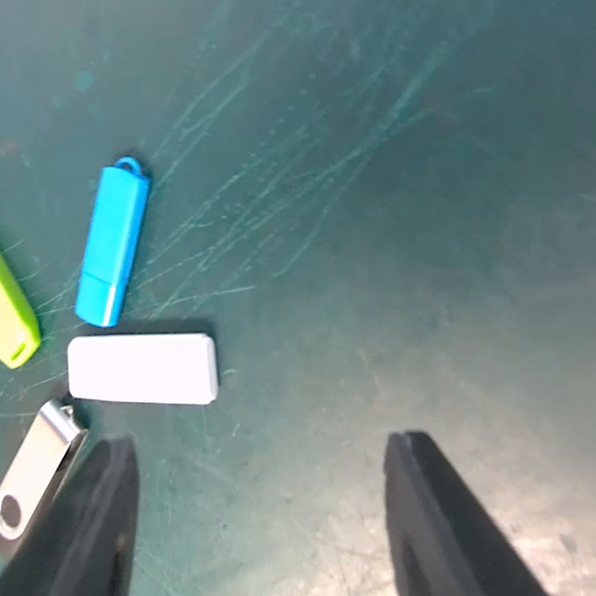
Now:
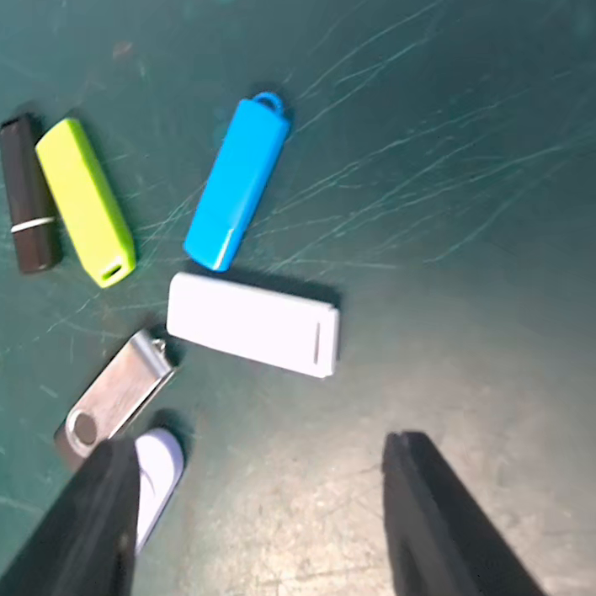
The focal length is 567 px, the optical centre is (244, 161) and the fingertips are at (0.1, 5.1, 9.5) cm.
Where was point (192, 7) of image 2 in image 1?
[59, 98]
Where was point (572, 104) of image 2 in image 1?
[359, 115]
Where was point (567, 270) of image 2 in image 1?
[382, 257]
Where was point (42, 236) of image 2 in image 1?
out of view
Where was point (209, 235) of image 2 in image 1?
[95, 295]
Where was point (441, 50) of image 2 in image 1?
[256, 93]
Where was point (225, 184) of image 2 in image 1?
[101, 245]
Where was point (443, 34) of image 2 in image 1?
[255, 79]
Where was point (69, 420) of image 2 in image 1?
out of view
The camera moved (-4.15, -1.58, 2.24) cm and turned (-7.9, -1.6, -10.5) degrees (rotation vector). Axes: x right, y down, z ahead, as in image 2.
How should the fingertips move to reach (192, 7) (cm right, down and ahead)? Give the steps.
In image 1: (59, 98)
Lens distortion: small
Corrected for the turn = (59, 98) rotated by (7.9, 1.6, 10.5) degrees = (93, -14)
Parallax in x = 93 - 192 = -99 px
Pixels from centre = 93 - 244 = -151 px
Depth = (focal length * move right - pixels from centre * move ahead) / parallax = (567 * (-4.15) - (-151) * 2.24) / (-99) = (-2353.05 - (-338.24)) / (-99) = -2014.81 / (-99) = 20.4 cm
Right of the camera: about -1.9 cm
Down from the camera: about -5.2 cm
Offset = (right, down, depth) - fingertips = (-1.9, -5.2, 20.4) - (0.1, 5.1, 9.5) = (-2.0, -10.3, 10.9) cm
Between the fingers? no
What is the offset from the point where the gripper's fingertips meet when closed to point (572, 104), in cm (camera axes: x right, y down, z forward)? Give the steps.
In image 1: (359, 115)
Lens distortion: small
Corrected for the turn = (359, 115) rotated by (7.9, 1.6, 10.5) degrees = (392, 59)
Parallax in x = 392 - 572 = -180 px
Pixels from centre = 392 - 244 = 148 px
Depth = (focal length * move right - pixels from centre * move ahead) / parallax = (567 * (-4.15) - 148 * 2.24) / (-180) = (-2353.05 - 331.52) / (-180) = -2684.57 / (-180) = 14.9 cm
Right of the camera = (x - centre x) * depth / focal length = (572 - 244) * 14.9 / 567 = 8.6 cm
Down from the camera = (y - centre y) * depth / focal length = (104 - 161) * 14.9 / 567 = -1.5 cm
Offset = (right, down, depth) - fingertips = (8.6, -1.5, 14.9) - (0.1, 5.1, 9.5) = (8.5, -6.6, 5.4) cm
Between the fingers? no
